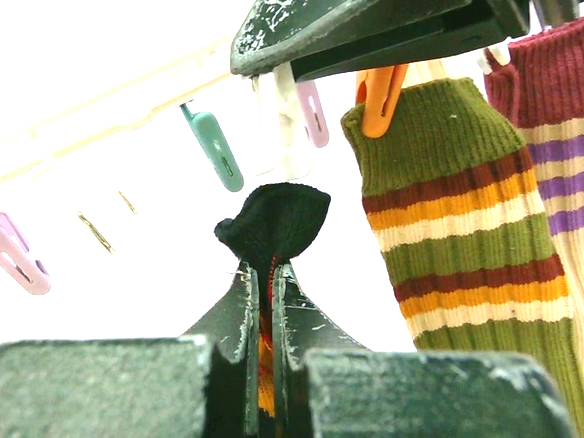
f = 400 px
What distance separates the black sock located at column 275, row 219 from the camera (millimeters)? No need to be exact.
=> It's 142 millimetres away.
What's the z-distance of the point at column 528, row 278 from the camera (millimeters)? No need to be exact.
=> Looks like 175 millimetres.
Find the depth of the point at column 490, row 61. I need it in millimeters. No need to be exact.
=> Close to 182 millimetres.
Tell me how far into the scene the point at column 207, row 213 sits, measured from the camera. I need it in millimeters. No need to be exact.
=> It's roughly 488 millimetres from the lens.
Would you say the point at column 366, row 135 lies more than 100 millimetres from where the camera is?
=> Yes
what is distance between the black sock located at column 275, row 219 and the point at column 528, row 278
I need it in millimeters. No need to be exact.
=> Just about 116 millimetres.
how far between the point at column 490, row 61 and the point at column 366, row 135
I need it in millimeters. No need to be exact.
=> Looks like 68 millimetres.
